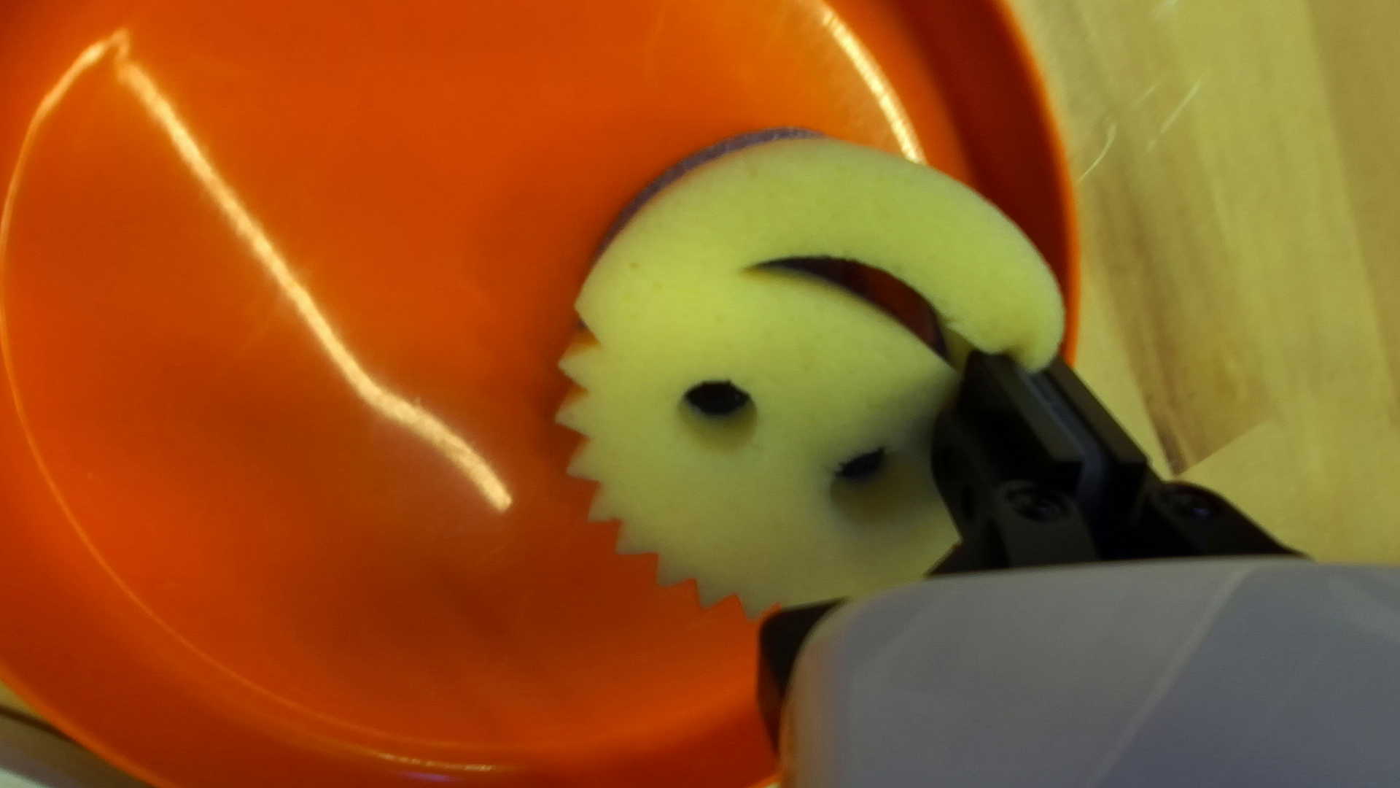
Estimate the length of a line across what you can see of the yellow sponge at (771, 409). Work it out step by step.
Actual size: about 9.8 cm
Edge pixels: (681, 581), (904, 158)
Apparent size = sqrt((904 - 681)^2 + (581 - 158)^2) = 478 px
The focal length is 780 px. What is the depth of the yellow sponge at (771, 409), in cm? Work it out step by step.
Distance = focal length * actual size / apparent size = 780 * 9.8 / 478 = 16.0 cm
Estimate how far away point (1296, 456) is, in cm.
23.9
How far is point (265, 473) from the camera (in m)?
0.182
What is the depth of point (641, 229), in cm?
13.7
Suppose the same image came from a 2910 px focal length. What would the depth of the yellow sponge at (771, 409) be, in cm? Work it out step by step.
Distance = focal length * actual size / apparent size = 2910 * 9.8 / 478 = 59.7 cm
